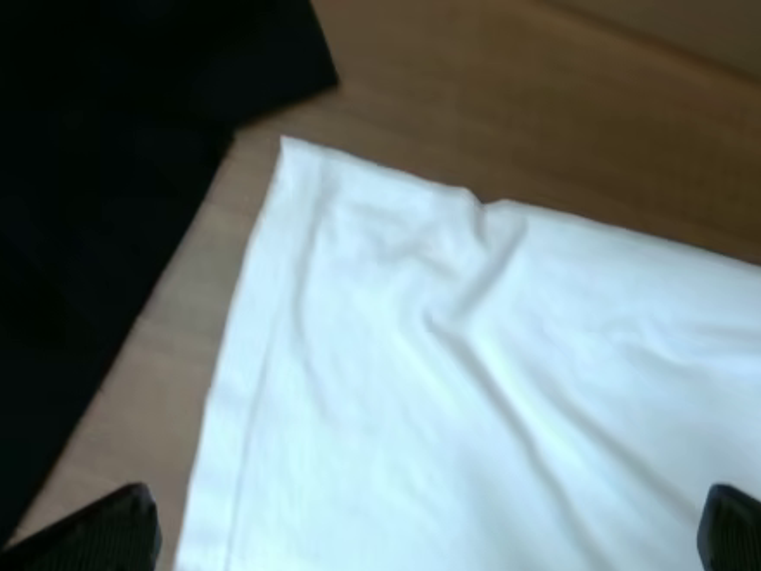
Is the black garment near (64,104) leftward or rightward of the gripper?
left
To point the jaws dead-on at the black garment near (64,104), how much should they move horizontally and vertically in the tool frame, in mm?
left by 194 / up by 42
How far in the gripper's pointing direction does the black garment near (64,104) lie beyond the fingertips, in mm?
241
